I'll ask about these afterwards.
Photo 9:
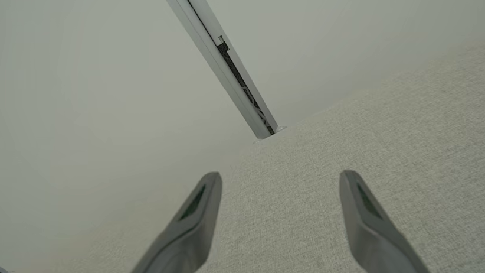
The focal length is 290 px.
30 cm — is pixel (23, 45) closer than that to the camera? no
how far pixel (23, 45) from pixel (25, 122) about 18.3 cm
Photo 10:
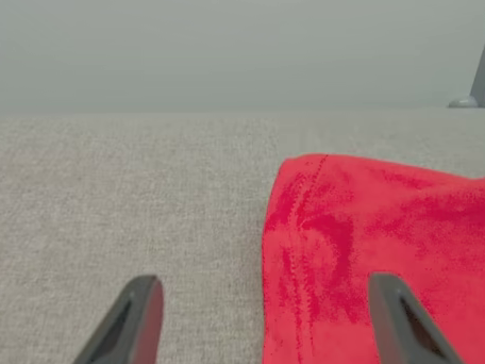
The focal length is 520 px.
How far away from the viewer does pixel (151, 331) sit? about 9.3 cm
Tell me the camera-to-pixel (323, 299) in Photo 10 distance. about 18.8 cm
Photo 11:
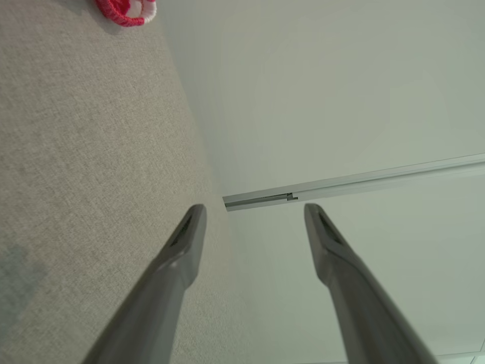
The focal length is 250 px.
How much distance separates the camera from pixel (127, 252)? about 18.9 cm
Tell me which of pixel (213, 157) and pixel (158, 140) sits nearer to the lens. pixel (158, 140)
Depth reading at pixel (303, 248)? about 83.4 cm
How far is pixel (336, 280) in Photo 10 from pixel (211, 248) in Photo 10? about 6.3 cm
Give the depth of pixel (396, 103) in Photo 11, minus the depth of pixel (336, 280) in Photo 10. 35.4 cm
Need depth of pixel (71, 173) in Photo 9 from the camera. about 80.0 cm
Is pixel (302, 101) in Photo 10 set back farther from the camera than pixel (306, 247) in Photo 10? yes
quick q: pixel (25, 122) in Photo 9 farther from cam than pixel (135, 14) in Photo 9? yes
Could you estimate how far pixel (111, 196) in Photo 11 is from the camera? about 18.4 cm
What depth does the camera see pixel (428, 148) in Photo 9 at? about 25.0 cm
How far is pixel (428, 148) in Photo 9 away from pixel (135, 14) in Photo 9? about 58.8 cm
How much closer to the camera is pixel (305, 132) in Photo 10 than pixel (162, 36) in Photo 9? 30.1 cm
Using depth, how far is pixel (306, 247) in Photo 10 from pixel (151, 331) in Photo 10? about 11.9 cm
